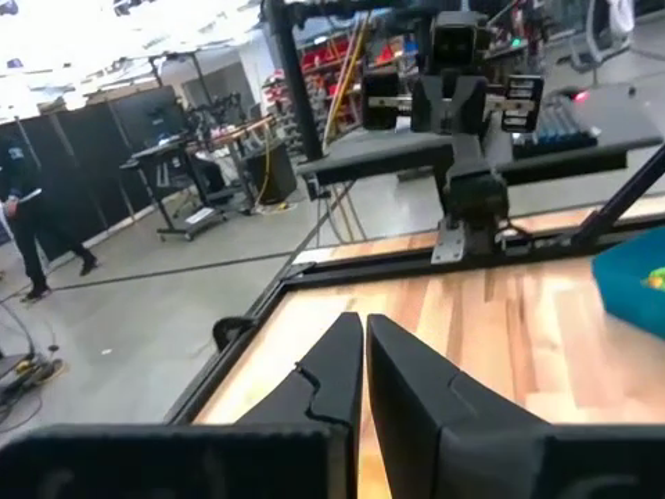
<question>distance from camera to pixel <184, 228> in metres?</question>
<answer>It's about 4.16 metres away.</answer>
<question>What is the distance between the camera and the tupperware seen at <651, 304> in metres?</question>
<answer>It's about 0.48 metres away.</answer>
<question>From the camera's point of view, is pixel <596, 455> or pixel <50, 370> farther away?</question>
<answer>Pixel <50, 370> lies farther out.</answer>
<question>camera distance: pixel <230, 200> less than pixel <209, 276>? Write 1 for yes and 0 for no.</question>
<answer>0</answer>
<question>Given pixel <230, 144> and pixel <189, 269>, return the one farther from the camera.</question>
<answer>It would be pixel <230, 144>.</answer>
